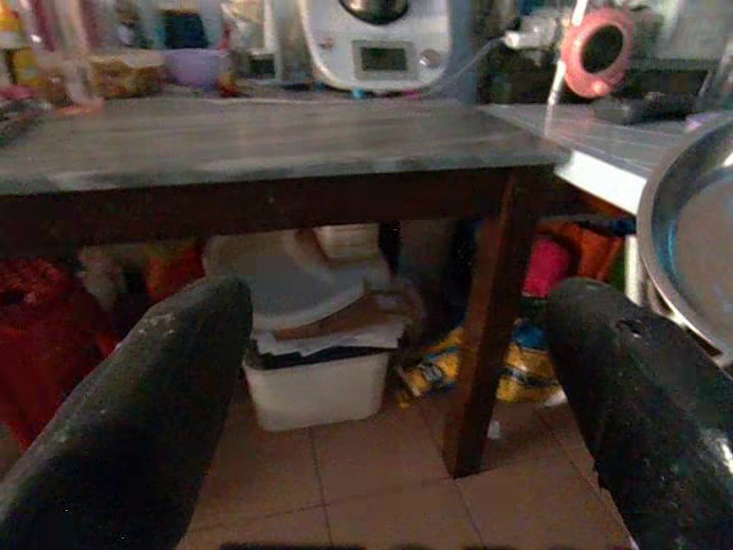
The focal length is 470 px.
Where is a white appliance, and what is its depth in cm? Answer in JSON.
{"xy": [403, 54], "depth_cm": 87.9}
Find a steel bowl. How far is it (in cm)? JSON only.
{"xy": [685, 209], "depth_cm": 24.2}
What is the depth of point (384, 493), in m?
0.947
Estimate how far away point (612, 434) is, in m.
0.073
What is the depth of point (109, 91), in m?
0.778
